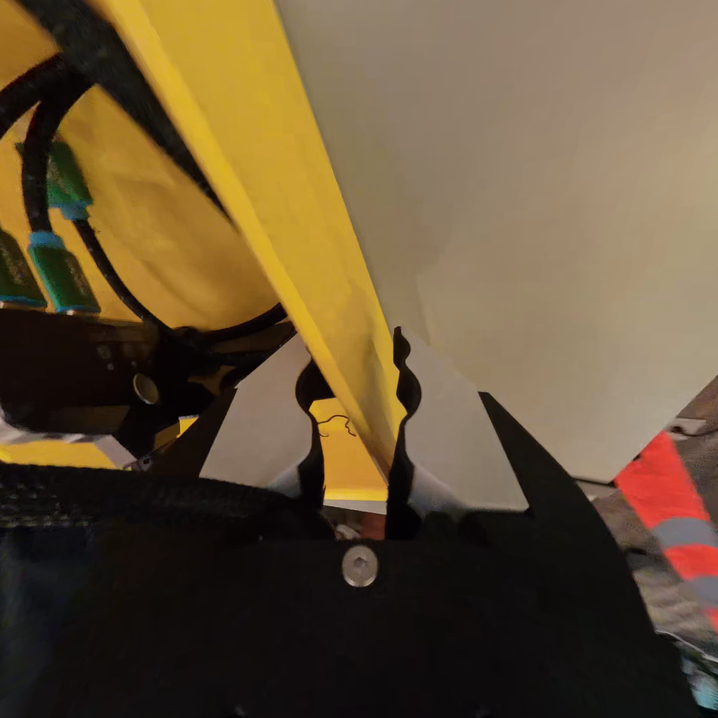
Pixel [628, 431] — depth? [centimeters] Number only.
21
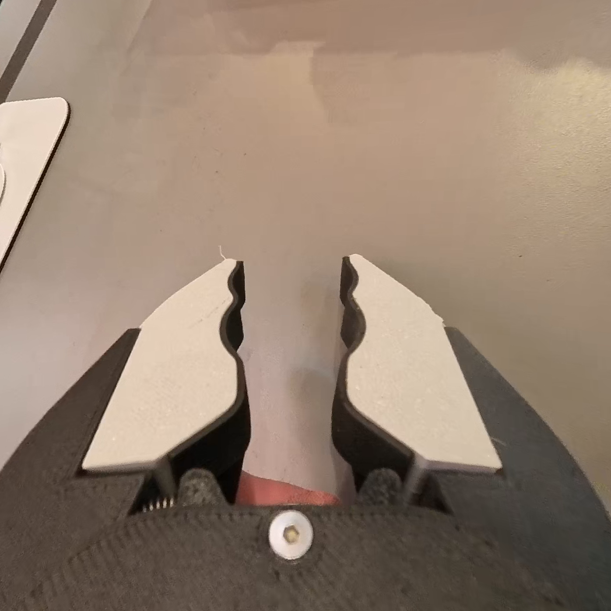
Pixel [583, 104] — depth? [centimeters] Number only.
13
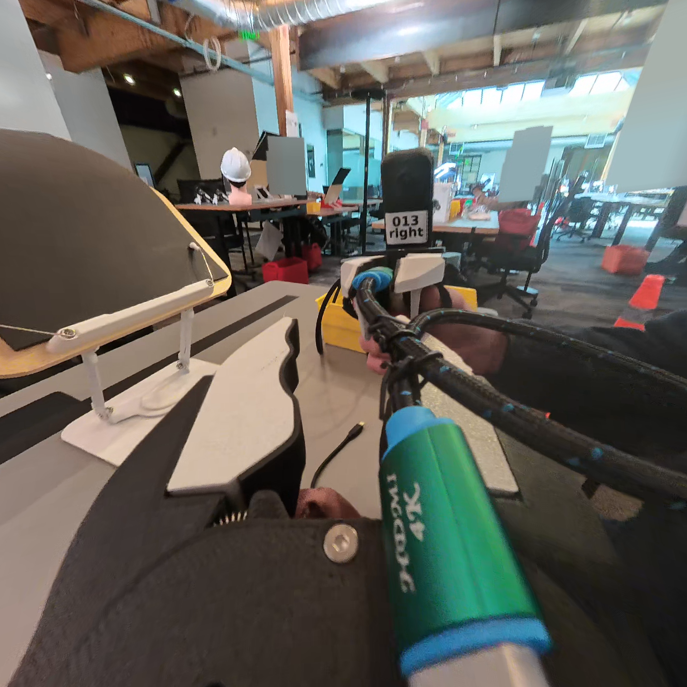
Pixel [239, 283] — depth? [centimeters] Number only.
323
